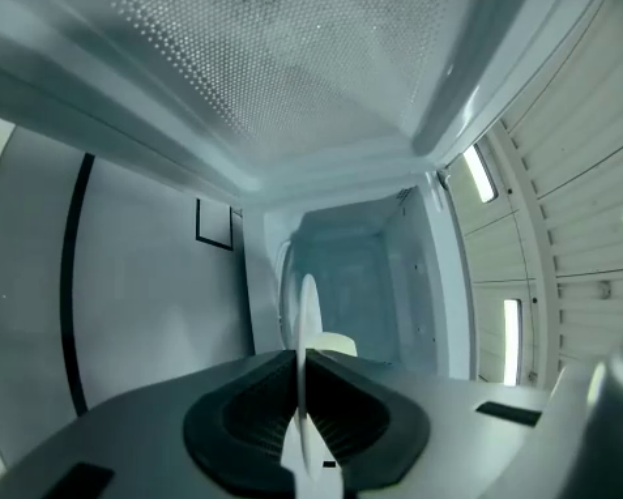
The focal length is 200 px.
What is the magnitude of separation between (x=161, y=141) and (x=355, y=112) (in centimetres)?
12.2

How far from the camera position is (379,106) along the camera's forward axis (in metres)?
0.105

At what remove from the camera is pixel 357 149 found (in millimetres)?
146

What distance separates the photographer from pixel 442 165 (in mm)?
169

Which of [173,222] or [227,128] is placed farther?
[173,222]

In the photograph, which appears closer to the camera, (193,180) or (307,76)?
(307,76)

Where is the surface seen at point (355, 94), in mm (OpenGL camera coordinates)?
(26, 88, -96)

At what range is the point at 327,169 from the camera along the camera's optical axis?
166 mm

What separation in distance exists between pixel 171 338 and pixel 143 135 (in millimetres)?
139

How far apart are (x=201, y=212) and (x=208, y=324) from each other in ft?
0.367

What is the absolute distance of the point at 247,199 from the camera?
189mm

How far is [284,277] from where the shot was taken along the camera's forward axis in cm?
22.3

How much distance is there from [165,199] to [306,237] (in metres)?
0.273

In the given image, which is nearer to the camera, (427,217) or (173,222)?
(173,222)

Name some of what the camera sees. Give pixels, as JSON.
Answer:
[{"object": "plate", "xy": [306, 321]}]

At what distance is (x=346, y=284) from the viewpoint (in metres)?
0.433

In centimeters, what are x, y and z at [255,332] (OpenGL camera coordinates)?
(-5.9, -8.8, -19.4)

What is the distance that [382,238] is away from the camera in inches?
16.69
